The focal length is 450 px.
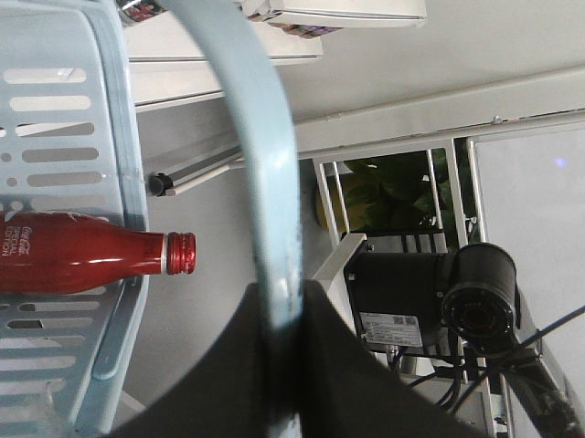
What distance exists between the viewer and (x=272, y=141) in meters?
0.08

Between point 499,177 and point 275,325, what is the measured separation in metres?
1.14

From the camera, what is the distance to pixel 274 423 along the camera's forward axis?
0.10 m

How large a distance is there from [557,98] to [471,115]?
230 mm

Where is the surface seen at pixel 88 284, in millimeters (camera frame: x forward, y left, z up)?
(278, 119, -52)

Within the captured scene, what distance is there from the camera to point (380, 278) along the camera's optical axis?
1.515 ft

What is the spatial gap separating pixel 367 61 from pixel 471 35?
31.2cm

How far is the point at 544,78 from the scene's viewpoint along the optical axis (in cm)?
131.7

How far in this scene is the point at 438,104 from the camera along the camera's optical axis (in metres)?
1.45

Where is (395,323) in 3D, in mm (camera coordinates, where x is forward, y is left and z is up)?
(454, -113, -125)

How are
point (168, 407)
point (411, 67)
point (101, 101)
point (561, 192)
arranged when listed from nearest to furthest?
1. point (168, 407)
2. point (101, 101)
3. point (561, 192)
4. point (411, 67)

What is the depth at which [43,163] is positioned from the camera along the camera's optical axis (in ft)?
1.01

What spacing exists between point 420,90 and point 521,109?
0.989 ft

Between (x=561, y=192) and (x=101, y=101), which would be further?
(x=561, y=192)

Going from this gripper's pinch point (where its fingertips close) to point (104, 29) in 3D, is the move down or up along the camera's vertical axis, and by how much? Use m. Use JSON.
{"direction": "up", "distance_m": 0.128}

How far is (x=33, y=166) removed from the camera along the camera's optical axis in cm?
30.7

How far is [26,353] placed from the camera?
26.6 centimetres

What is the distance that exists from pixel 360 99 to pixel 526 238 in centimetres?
70.1

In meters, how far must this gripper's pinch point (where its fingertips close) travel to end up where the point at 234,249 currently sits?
1.46

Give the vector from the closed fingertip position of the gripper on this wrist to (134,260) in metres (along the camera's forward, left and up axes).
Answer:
(0.165, 0.094, -0.009)

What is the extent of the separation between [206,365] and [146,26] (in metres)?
0.71

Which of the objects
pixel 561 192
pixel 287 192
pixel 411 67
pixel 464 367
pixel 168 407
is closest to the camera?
pixel 168 407

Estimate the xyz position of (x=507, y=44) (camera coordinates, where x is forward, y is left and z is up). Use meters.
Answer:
(1.323, -0.653, 0.451)

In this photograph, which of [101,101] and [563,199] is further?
[563,199]

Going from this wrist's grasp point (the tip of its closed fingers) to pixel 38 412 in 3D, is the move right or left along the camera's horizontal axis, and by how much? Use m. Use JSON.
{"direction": "left", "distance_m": 0.125}

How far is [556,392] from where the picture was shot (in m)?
0.42
